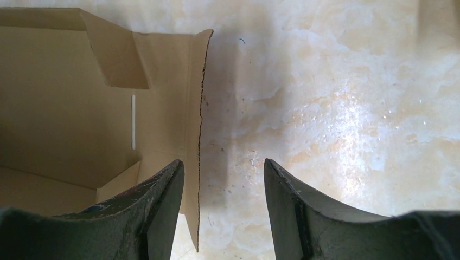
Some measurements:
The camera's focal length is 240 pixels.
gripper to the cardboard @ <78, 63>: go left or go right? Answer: Left
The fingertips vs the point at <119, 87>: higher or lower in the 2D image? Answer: Lower
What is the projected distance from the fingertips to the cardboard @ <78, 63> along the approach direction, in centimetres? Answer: 13.6 cm
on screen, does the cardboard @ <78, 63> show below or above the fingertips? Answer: Above
